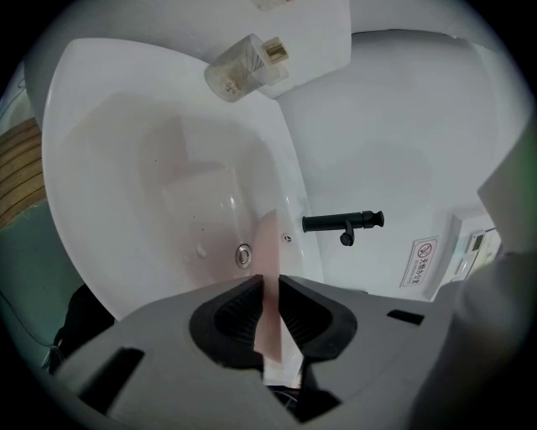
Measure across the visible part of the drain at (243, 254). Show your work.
Real size ~ 6.2 cm
Edges: (243, 243), (243, 268)
Size in pixels = 268 - 243 = 25 px
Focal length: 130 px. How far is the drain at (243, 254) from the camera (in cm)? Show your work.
Depth = focal length * real size / size in pixels = 130 * 6.2 / 25 = 32.2 cm
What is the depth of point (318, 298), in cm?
6.5
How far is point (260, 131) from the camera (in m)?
0.214
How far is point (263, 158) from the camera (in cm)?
24.9
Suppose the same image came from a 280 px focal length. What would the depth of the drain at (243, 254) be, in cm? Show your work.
Depth = focal length * real size / size in pixels = 280 * 6.2 / 25 = 69.4 cm
